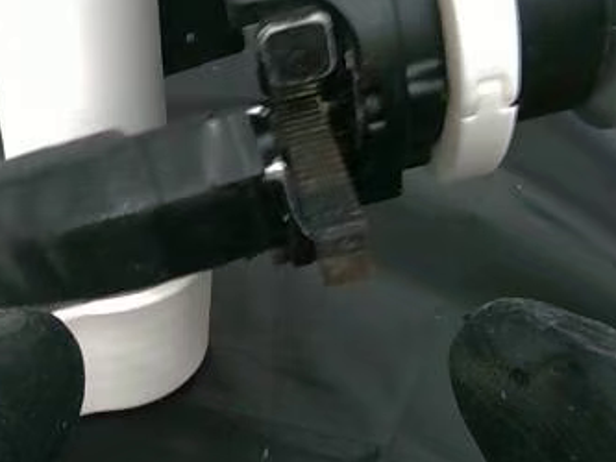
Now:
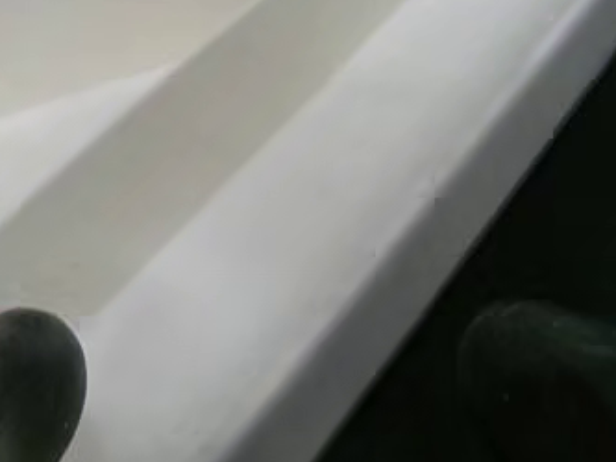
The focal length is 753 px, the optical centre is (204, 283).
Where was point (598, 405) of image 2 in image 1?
on the gripper
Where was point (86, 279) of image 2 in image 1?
out of view
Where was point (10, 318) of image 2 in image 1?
on the gripper
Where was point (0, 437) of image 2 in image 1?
on the gripper
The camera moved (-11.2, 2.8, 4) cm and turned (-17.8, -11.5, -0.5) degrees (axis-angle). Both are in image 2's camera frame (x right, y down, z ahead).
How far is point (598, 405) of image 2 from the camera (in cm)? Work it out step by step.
Match in image 1: it moves with the camera, so can't triangulate
Depth ≈ 7.0 cm
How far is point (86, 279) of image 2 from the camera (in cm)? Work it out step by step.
Match in image 1: out of view, so can't triangulate
Depth ≈ 13.5 cm
